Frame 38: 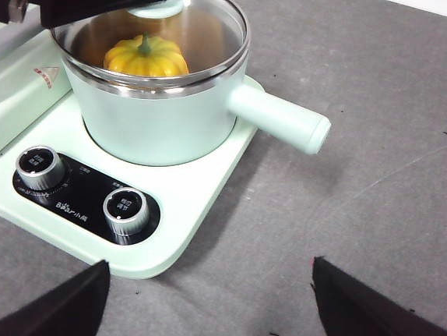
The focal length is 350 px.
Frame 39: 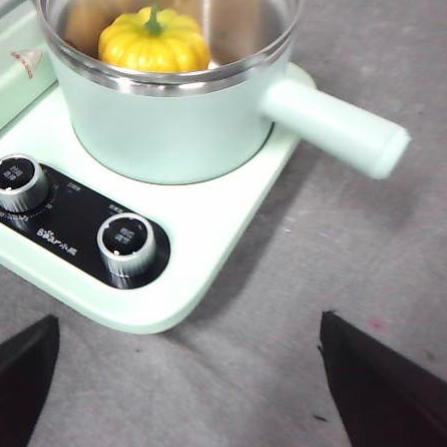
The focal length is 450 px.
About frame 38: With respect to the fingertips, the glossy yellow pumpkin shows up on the left side of the frame.
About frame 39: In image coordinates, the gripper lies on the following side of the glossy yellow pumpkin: right.
